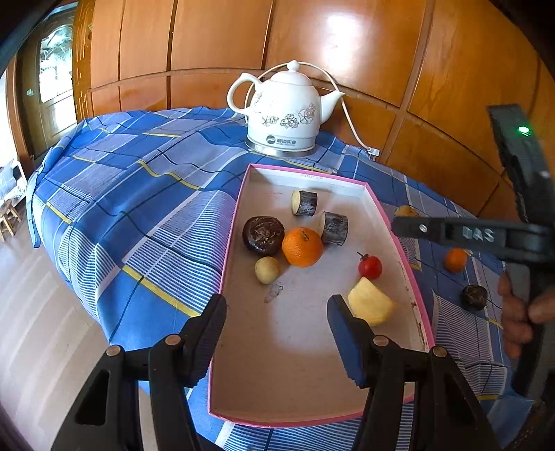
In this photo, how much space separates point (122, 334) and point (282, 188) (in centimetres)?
27.7

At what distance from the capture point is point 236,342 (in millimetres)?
153

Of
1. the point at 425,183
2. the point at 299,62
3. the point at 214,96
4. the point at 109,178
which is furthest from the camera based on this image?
the point at 214,96

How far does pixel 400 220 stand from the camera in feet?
0.53

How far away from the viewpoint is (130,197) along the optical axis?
252 millimetres

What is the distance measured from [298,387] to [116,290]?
0.624 feet

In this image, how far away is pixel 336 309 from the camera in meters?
0.10

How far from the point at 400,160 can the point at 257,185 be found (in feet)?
1.43

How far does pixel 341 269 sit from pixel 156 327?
0.19 meters

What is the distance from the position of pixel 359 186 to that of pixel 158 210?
11.67 inches

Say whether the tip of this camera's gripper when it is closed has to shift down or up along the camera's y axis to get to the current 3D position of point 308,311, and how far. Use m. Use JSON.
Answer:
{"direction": "down", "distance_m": 0.028}

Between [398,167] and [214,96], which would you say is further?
[214,96]

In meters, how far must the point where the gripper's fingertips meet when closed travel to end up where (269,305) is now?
0.06

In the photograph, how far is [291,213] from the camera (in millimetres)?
273

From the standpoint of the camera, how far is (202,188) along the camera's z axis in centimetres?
29.2

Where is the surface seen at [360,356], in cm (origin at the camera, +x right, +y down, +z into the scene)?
(3.2, 4.3, 6.6)

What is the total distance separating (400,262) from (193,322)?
0.724 feet

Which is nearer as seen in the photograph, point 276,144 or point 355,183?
point 355,183

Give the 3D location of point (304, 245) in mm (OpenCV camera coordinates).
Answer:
(26, 4, 193)

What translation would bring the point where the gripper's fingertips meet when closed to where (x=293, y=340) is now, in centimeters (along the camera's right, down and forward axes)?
(1.6, 4.7, 3.1)

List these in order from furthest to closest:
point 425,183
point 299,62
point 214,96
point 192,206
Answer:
point 214,96
point 425,183
point 299,62
point 192,206

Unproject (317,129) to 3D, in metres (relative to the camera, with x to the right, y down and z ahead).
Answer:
(0.088, -0.230, 0.390)

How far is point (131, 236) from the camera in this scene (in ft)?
0.67

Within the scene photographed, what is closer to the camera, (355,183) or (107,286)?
(107,286)

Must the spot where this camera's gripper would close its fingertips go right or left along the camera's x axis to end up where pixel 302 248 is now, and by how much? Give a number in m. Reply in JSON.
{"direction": "right", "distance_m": 0.025}

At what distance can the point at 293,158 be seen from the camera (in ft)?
1.29

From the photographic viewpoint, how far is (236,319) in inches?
6.58
